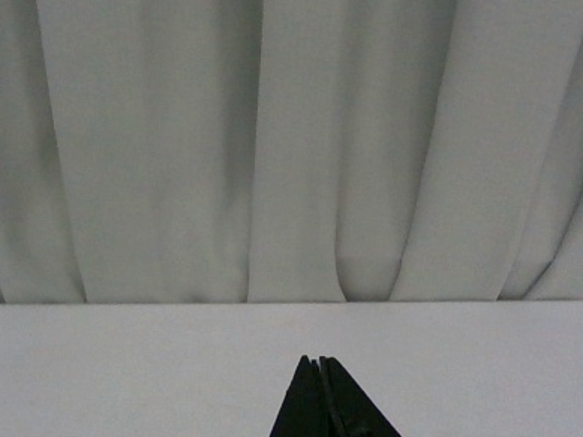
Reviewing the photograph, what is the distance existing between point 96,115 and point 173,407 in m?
0.222

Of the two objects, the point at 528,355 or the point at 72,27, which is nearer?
the point at 72,27

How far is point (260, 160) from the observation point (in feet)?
1.432

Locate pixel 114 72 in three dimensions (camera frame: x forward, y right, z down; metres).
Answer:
(0.395, -0.119, -0.098)

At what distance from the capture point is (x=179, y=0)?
1.245 feet

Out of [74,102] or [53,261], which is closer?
[74,102]

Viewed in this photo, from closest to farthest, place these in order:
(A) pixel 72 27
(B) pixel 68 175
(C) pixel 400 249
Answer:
1. (A) pixel 72 27
2. (B) pixel 68 175
3. (C) pixel 400 249

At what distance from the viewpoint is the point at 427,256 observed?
51.0cm

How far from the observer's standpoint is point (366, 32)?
0.402 metres

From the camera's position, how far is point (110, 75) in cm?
39.6

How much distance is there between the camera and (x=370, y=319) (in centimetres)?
53.6

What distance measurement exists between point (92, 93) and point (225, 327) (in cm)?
23.0

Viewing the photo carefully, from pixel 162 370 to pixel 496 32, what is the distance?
0.344 m

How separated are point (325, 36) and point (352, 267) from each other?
21.3cm

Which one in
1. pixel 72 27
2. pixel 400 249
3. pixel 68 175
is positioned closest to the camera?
pixel 72 27

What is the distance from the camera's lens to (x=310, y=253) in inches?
19.79

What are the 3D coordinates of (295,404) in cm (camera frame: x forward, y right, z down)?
(8.4, 0.1, 2.6)

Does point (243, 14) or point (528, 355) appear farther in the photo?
point (528, 355)

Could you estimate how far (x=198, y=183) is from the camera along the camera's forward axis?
46.0 cm

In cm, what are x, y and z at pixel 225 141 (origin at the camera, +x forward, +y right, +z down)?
(44.4, -4.9, -5.7)

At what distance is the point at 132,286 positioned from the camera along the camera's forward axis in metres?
0.524

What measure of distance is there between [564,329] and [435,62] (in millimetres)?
274

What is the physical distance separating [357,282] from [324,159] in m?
0.144
